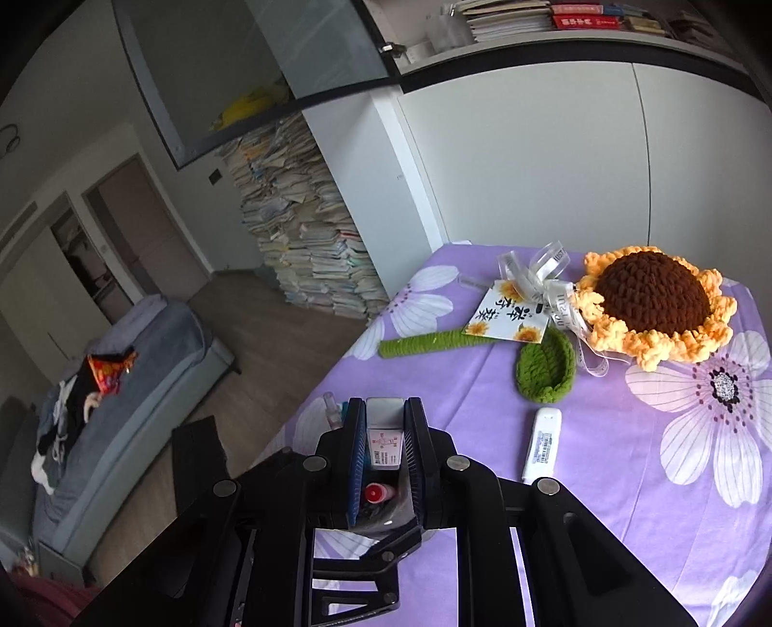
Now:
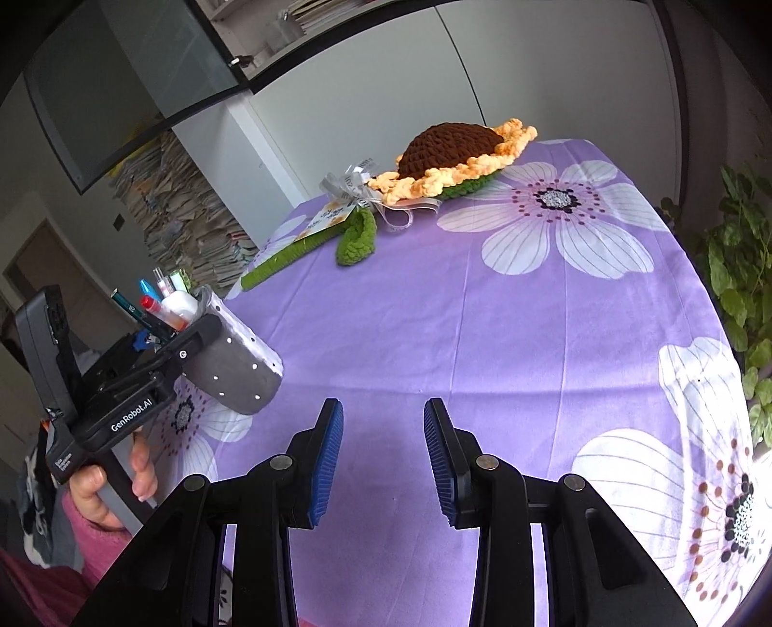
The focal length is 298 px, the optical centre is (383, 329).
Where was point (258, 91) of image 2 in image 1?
[410, 91]
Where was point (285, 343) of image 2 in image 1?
hidden
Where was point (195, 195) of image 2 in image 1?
[310, 180]
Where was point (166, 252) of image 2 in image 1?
[262, 224]
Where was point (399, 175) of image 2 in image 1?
[606, 305]
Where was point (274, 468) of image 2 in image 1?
on the gripper
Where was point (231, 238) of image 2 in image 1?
[339, 234]
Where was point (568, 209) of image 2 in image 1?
[730, 405]
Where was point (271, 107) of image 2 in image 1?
[422, 113]
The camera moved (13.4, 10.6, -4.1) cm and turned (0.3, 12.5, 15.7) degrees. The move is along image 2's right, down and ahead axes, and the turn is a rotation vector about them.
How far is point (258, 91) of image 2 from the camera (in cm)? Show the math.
Match in image 1: (410, 91)
Lens distortion: too large to triangulate
Estimated depth ≈ 55.0 cm
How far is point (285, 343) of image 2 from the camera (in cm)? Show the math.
Match in image 1: hidden, so can't triangulate
Estimated depth ≈ 28.3 cm
